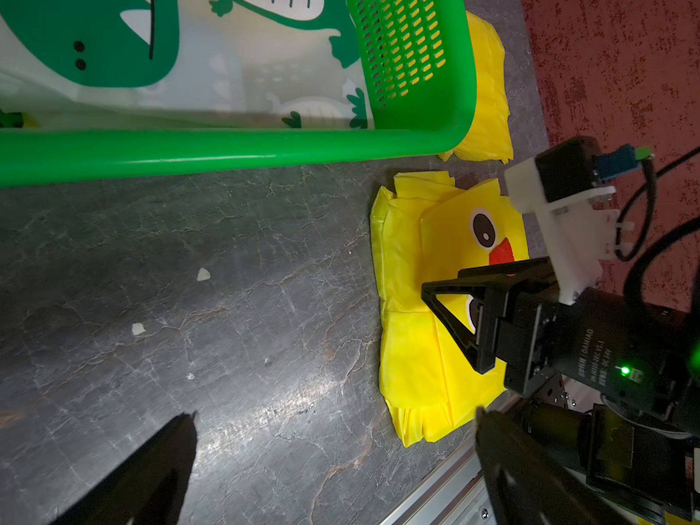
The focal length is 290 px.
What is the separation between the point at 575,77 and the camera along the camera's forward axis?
546 mm

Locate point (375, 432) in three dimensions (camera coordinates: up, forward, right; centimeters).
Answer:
(-14.6, 27.3, 2.3)

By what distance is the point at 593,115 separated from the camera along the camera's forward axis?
21.16 inches

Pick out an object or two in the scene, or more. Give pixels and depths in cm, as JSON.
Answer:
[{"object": "green dinosaur", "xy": [102, 44], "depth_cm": 13.3}]

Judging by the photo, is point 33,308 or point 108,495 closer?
point 108,495

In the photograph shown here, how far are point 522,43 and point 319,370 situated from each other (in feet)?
2.00

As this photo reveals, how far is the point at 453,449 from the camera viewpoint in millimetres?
330

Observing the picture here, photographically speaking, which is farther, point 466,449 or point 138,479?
point 466,449

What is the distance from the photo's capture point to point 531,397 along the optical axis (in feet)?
1.34

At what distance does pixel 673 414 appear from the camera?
0.506ft

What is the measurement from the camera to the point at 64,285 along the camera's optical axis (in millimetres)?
159

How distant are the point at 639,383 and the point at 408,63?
266mm

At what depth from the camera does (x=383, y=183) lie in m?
0.31

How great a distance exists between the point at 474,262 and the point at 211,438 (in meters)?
0.30

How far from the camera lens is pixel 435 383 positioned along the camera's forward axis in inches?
11.72

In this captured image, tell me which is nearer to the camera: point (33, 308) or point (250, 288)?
point (33, 308)

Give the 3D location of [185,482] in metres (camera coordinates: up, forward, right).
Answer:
(-0.062, 0.087, -0.050)

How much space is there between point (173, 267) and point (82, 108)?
0.09m
